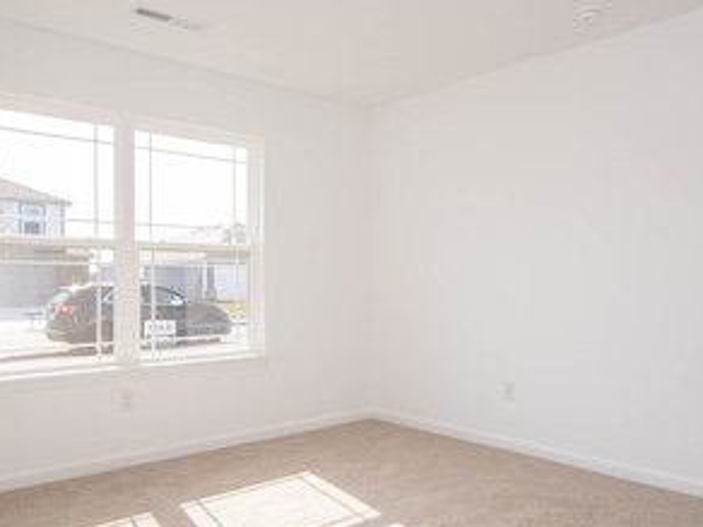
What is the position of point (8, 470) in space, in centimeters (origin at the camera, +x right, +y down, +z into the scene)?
(-187, 114, 365)

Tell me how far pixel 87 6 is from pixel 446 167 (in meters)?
2.52

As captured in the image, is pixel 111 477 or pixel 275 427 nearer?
pixel 111 477

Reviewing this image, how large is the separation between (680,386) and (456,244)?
1.81 meters

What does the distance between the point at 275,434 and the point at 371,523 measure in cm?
178

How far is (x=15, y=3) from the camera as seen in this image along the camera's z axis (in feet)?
11.4

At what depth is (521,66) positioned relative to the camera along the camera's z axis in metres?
4.30

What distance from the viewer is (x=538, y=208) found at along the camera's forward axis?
4185mm

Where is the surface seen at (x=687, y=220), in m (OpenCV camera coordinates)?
(1.81, -0.23, 3.45)

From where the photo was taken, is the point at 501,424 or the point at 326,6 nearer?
the point at 326,6

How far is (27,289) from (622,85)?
3.62 metres

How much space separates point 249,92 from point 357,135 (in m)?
1.03

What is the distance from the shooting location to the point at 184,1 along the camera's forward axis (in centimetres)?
340

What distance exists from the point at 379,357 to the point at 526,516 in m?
2.37

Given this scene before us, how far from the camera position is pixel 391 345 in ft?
17.2

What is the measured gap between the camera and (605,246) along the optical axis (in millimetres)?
3797

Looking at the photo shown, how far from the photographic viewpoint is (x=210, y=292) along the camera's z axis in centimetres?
461

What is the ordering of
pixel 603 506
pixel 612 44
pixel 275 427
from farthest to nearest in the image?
pixel 275 427
pixel 612 44
pixel 603 506

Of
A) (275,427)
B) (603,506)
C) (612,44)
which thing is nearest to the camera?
(603,506)

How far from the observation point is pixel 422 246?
4979mm

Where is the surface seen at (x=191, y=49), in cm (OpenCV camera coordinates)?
(-97, -130, 410)

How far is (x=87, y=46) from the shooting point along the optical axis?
4013mm

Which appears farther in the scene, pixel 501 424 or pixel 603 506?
pixel 501 424
